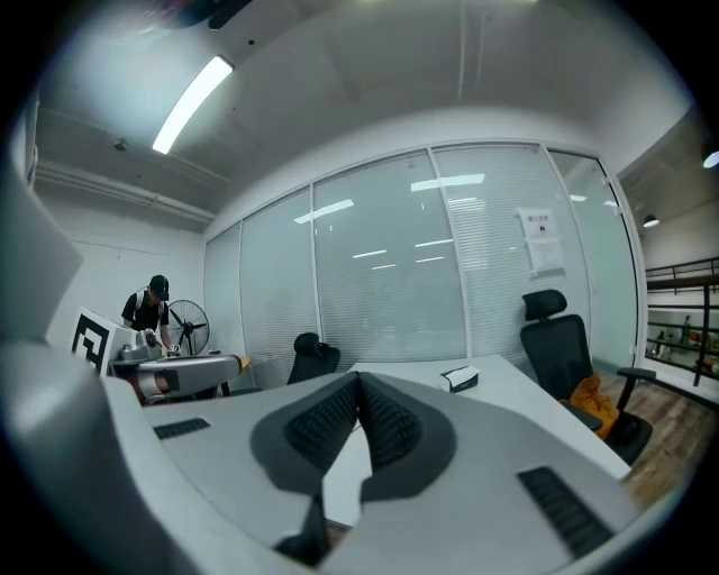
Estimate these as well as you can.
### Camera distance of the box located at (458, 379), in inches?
24.3 inches.

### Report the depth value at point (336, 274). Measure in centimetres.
Roughly 132.1 centimetres from the viewpoint.

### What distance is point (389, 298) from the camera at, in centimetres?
Approximately 117.8 centimetres.

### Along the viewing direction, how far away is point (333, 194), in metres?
It's roughly 1.392 metres from the lens.

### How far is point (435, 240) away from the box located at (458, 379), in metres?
About 0.867 metres apart.

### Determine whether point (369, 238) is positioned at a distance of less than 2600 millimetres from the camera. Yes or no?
Yes.

